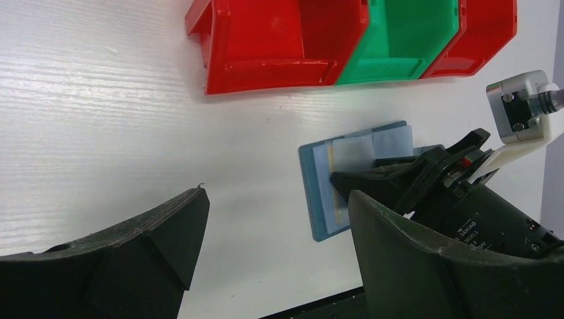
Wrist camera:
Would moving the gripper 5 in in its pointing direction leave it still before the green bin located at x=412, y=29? yes
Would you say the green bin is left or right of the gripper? I'm going with right.
